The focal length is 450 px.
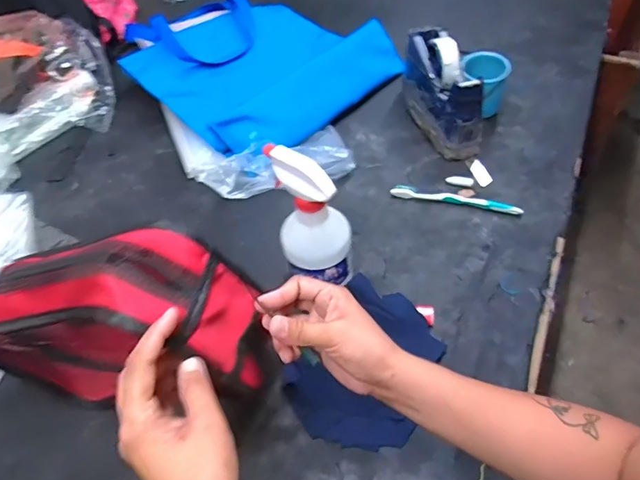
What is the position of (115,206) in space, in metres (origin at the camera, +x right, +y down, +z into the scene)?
(-0.294, -0.048, 0.677)

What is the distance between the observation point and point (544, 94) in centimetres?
76.9

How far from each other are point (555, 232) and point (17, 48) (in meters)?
0.893

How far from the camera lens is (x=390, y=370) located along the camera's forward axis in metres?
0.352

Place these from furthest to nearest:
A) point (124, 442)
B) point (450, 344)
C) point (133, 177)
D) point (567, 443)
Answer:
1. point (133, 177)
2. point (450, 344)
3. point (567, 443)
4. point (124, 442)

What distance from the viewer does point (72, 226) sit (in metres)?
0.661

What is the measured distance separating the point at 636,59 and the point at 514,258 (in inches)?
34.42

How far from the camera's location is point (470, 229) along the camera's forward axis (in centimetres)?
60.3

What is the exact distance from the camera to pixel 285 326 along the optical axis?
355 mm

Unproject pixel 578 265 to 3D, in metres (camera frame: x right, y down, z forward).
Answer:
(0.882, 0.085, 1.476)

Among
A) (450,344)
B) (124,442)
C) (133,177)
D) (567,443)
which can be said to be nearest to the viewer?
(124,442)

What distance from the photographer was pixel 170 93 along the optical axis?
79.0 cm

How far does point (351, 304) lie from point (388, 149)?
40.1 cm

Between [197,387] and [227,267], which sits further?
[227,267]

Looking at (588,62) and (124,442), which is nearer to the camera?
(124,442)

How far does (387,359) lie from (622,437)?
187 mm

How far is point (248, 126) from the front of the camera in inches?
26.47

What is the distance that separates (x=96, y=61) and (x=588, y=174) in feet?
5.160

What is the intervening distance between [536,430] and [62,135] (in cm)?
80.9

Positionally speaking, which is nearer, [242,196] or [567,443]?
[567,443]

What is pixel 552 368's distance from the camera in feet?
4.195

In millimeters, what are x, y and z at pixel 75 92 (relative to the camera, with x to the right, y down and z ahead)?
(-418, -253, 807)

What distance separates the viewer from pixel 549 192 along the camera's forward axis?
63.3cm
